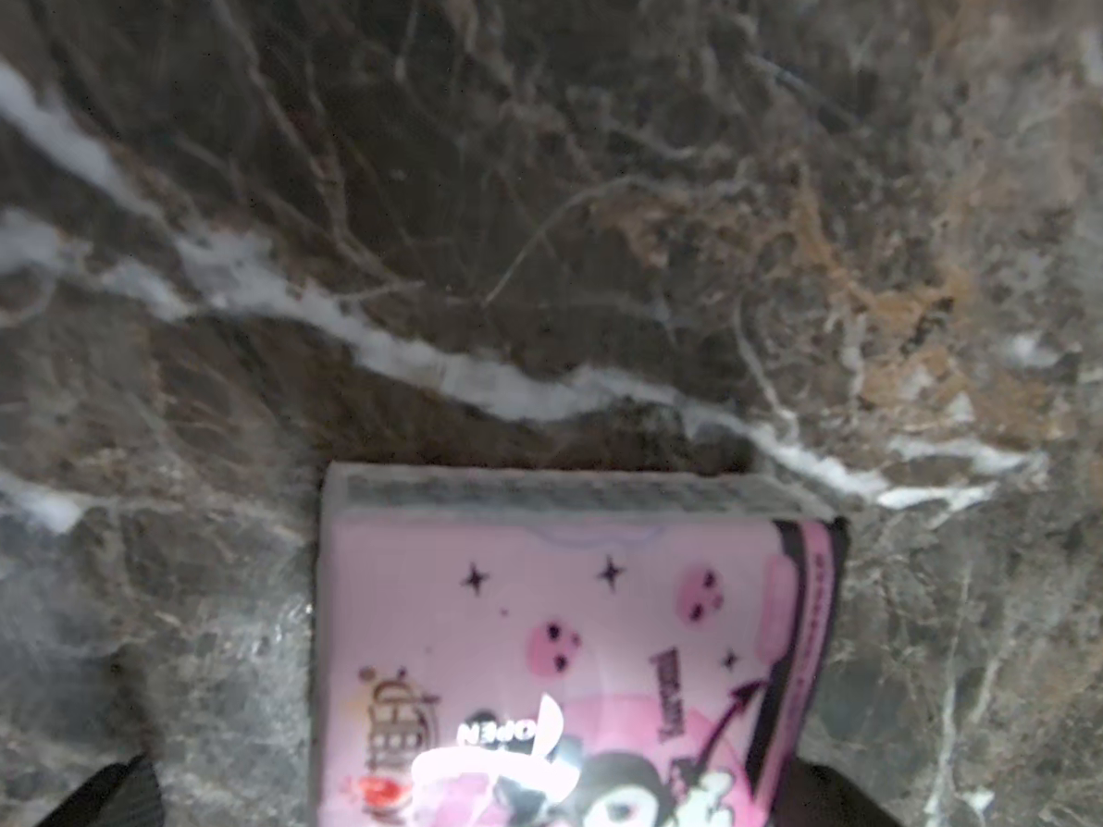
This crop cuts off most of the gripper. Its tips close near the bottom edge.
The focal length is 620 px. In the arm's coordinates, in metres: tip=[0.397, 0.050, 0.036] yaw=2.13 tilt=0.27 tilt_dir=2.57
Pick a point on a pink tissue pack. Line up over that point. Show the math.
Pink tissue pack: pixel (569, 673)
Going straight down, the gripper lands at: (480, 793)
Gap right in the picture ~ 0.009 m
Gap up in the picture ~ 0.027 m
Picture right, in the arm's axes = (cos(yaw), sin(yaw)) = (cos(2.13), sin(2.13)) = (-0.531, 0.848)
Picture up, in the arm's axes = (-sin(yaw), cos(yaw)) = (-0.848, -0.531)
Move = gap right * picture right + gap up * picture up = 0.009 * (-0.531, 0.848) + 0.027 * (-0.848, -0.531) = (-0.028, -0.007) m
Goal = tip + move = (0.397, 0.050) + (-0.028, -0.007) = (0.369, 0.043) m
Length of the move = sqrt((-0.028)**2 + (-0.007)**2) = 0.029 m
Lined up before the move (within 0.02 m)? 0.029 >= 0.02, so no
